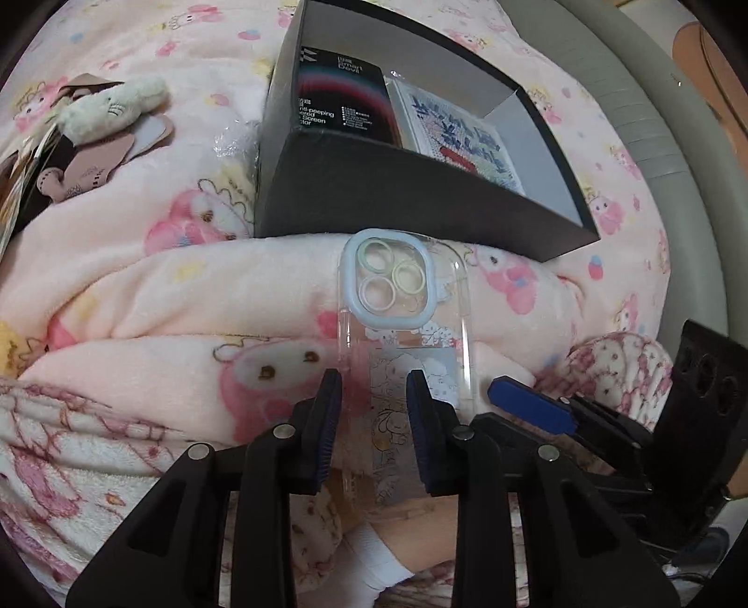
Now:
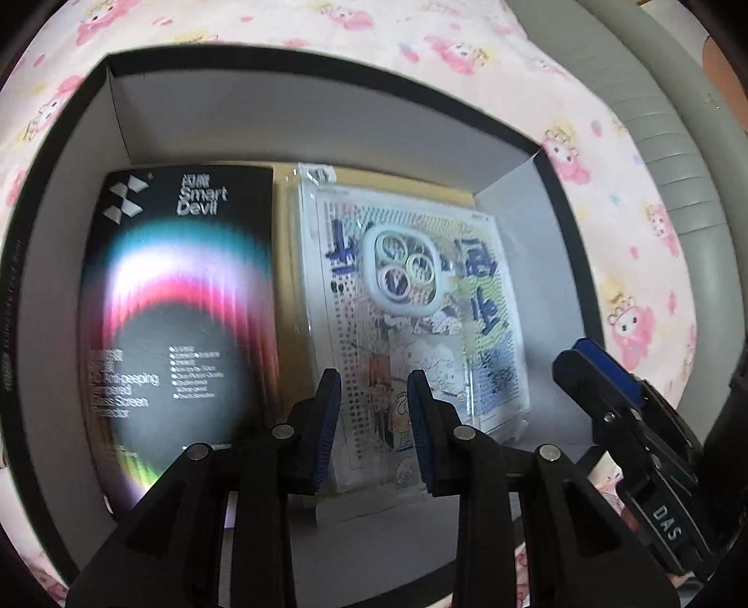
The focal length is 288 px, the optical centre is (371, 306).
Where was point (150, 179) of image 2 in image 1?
[317, 52]
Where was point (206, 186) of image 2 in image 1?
[351, 63]
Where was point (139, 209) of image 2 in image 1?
[314, 60]
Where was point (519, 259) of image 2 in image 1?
[513, 146]
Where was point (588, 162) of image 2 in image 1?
[559, 112]
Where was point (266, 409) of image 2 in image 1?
[394, 145]
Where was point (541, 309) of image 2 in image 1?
[532, 170]
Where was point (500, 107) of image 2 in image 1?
hidden
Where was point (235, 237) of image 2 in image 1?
[370, 84]
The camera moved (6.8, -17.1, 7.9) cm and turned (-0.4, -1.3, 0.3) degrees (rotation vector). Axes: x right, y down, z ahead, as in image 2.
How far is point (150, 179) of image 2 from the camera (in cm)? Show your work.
In image 1: (317, 52)
Lens distortion: too large to triangulate
Depth by eye ≈ 10.5 cm
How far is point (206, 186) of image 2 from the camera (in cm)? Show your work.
In image 1: (351, 63)
Lens distortion: too large to triangulate
Depth by eye ≈ 12.0 cm
